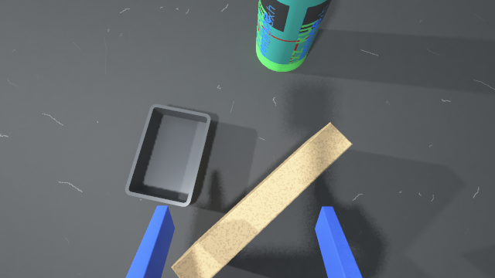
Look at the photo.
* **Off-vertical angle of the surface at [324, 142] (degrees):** 90 deg
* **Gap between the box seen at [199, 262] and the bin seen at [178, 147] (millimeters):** 27 millimetres
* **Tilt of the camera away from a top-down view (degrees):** 12 deg
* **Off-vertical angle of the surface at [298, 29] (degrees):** 0 deg
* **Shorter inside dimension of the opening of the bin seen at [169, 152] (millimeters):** 51 millimetres
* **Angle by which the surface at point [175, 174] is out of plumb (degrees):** 90 deg
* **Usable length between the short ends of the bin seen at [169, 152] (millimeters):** 77 millimetres
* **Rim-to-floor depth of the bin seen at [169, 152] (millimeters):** 22 millimetres
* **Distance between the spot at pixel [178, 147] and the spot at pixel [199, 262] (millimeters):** 113 millimetres
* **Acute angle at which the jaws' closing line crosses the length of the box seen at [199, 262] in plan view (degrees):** 42 deg
